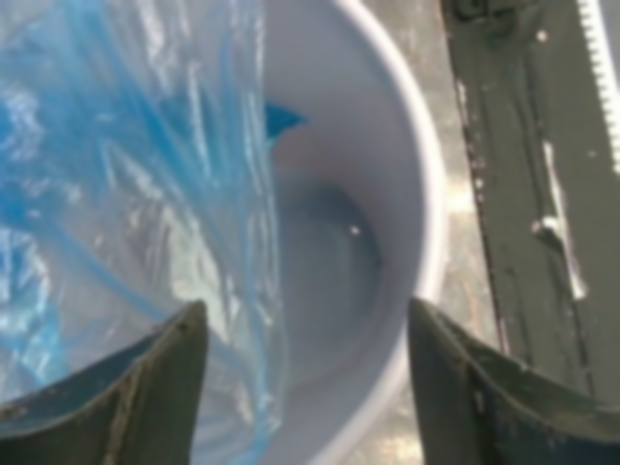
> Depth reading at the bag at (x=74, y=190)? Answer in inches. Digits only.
8.4
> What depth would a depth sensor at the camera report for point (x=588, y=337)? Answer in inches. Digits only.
16.4
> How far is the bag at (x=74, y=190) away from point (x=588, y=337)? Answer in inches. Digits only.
15.3
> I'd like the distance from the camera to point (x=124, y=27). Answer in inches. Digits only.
7.9
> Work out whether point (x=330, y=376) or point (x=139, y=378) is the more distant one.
point (x=330, y=376)
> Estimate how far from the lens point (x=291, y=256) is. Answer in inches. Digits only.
18.4
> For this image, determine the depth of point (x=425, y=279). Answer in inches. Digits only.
7.2
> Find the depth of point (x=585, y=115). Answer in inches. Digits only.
17.5
